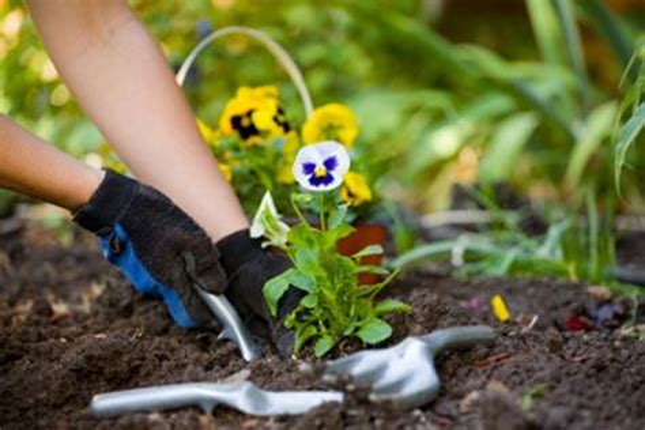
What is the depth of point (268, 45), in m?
2.174
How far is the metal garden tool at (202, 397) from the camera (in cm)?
172.1
